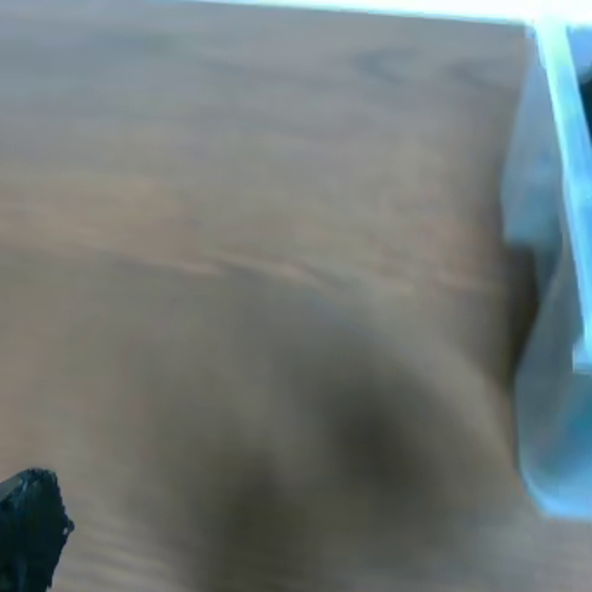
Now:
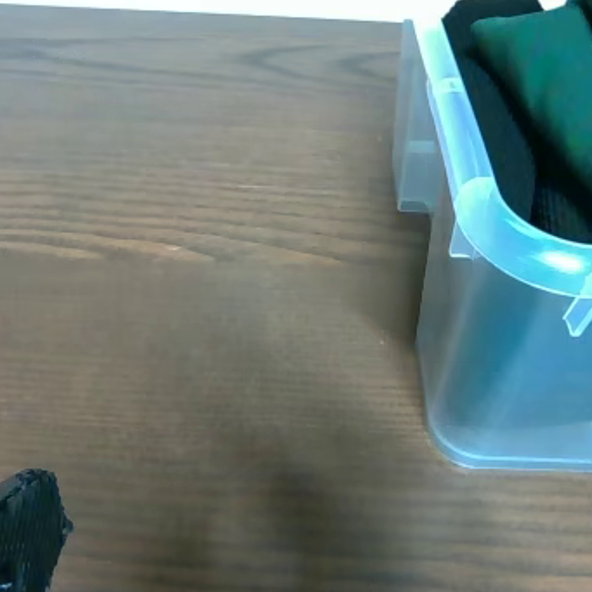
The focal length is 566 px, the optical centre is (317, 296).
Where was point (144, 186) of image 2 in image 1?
[261, 200]
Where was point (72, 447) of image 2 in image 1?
[201, 457]
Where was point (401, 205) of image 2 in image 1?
[507, 242]
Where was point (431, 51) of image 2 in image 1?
[570, 144]
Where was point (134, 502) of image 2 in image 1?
[255, 514]
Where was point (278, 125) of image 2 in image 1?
[388, 139]
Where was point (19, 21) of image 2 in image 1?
[142, 10]
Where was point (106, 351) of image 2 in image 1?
[229, 368]
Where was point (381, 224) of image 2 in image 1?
[485, 257]
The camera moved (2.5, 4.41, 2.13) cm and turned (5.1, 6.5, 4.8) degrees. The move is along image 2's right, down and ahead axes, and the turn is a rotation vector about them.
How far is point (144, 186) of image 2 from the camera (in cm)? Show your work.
In image 1: (261, 200)
Lens distortion: small
Corrected for the turn = (261, 200) rotated by (-5.1, -6.5, -4.8) degrees = (190, 258)
Shift in y = 258 − 186 = 72 px
Pixels from centre = 258 − 296 = -38 px
Depth = (focal length × move down − pixels from centre × move ahead) / shift = (566 × 4.41 − (-38) × 2.13) / 72 = (2496.06 − (-80.94)) / 72 = 2577 / 72 = 35.8 cm
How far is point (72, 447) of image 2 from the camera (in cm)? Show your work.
In image 1: (201, 457)
Lens distortion: small
Corrected for the turn = (201, 457) rotated by (-5.1, -6.5, -4.8) degrees = (145, 531)
Shift in y = 531 − 447 = 84 px
Pixels from centre = 531 − 296 = 235 px
Depth = (focal length × move down − pixels from centre × move ahead) / shift = (566 × 4.41 − 235 × 2.13) / 84 = (2496.06 − 500.55) / 84 = 1995.51 / 84 = 23.8 cm
